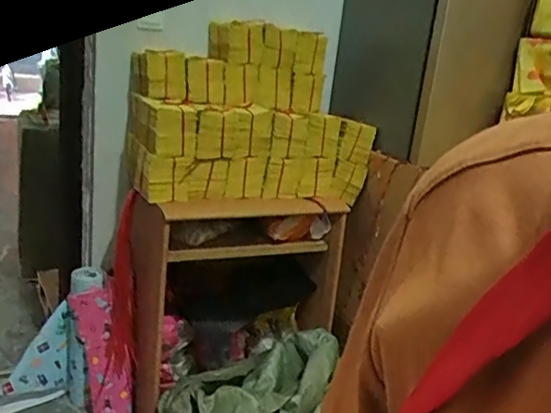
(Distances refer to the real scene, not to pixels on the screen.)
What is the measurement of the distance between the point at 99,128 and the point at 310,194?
1.003 meters

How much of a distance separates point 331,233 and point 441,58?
66.3cm

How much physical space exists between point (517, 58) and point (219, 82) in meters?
0.965

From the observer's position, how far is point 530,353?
16.0 centimetres

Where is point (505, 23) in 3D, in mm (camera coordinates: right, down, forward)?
(719, -571, 1771)

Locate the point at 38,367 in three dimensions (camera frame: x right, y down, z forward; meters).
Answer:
(-0.809, 0.551, 1.938)

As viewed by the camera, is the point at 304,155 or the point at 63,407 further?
the point at 63,407

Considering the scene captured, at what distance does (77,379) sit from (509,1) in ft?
6.362

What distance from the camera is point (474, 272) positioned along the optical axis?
0.201 meters

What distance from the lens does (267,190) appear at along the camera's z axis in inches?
72.02

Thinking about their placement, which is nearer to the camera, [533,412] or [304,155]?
[533,412]

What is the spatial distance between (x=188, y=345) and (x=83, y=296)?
39.3cm

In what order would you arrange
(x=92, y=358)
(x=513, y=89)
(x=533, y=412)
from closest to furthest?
1. (x=533, y=412)
2. (x=513, y=89)
3. (x=92, y=358)

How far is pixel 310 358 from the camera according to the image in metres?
1.823

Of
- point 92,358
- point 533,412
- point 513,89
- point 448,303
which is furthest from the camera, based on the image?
point 92,358

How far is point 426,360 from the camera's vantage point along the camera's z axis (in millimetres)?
201

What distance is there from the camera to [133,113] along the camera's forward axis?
157.9 cm

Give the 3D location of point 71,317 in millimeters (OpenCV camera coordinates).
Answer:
(-681, 371, 1891)

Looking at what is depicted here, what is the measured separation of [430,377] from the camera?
0.606ft

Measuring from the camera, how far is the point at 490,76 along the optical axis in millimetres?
1811

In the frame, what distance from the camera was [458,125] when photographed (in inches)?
70.93

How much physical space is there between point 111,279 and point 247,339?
0.551m

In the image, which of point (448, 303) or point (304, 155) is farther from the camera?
point (304, 155)
